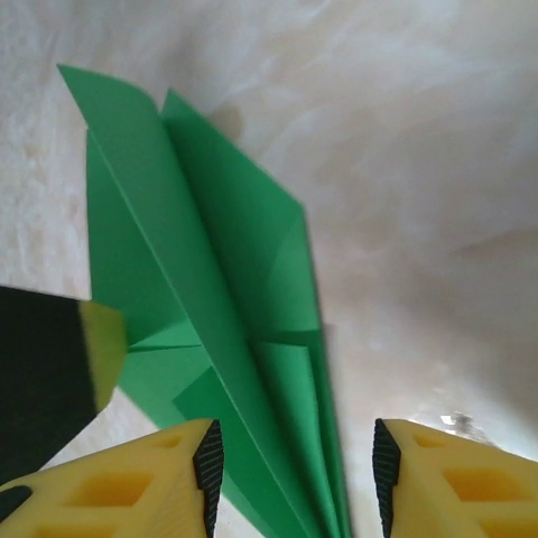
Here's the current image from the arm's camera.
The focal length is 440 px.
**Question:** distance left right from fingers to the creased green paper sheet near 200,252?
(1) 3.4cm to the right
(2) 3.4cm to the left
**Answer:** (2)

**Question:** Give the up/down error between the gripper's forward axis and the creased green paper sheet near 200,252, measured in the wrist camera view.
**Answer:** 1.2cm up

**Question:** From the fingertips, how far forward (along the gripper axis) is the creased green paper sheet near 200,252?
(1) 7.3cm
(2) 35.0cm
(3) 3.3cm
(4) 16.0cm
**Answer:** (1)

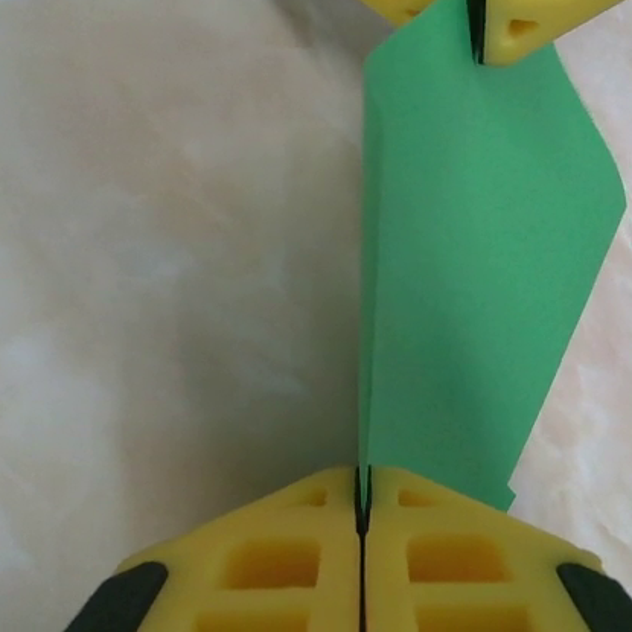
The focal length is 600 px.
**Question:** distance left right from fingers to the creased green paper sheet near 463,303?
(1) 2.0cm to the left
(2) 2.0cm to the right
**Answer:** (2)

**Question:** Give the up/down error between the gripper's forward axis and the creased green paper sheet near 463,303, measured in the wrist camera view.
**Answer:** 1.4cm up

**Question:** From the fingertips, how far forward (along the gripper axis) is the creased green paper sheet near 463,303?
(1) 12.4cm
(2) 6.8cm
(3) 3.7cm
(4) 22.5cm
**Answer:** (3)

